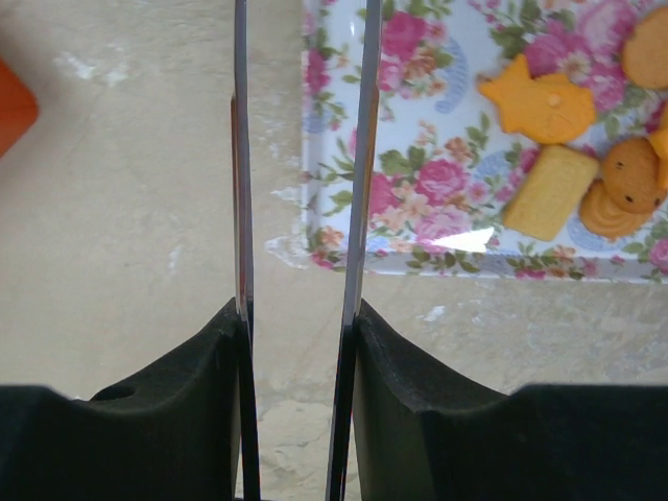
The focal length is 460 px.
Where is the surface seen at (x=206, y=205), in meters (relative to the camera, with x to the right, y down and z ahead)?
(-0.085, -0.030, 0.296)

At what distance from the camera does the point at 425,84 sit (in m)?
0.265

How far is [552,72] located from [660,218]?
0.119 metres

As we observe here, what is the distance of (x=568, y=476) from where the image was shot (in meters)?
0.033

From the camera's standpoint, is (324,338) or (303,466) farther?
(303,466)

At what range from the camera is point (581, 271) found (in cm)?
29.8

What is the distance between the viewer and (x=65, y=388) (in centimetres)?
35.6

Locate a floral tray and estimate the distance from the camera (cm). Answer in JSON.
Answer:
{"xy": [415, 157], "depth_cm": 28.0}

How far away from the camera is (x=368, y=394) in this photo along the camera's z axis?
0.324 ft

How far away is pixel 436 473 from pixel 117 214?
0.969ft

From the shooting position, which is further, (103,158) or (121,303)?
(121,303)

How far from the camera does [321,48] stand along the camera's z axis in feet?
0.846

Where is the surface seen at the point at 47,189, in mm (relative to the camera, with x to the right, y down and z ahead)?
(-194, -41, 293)

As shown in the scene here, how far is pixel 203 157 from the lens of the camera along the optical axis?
0.934 ft

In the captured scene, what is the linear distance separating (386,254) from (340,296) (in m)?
0.046

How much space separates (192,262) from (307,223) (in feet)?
0.297

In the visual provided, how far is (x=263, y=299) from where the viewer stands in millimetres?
323
